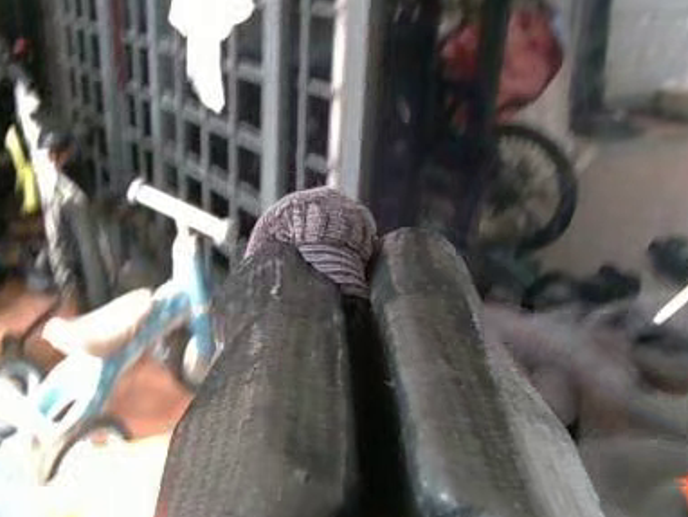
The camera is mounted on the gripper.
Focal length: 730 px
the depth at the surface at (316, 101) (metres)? 1.29
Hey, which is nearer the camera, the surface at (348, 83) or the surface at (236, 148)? surface at (348, 83)
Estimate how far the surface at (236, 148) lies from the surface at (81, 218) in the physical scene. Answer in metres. 0.37
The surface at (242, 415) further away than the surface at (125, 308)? No
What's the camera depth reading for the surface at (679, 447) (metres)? 0.26
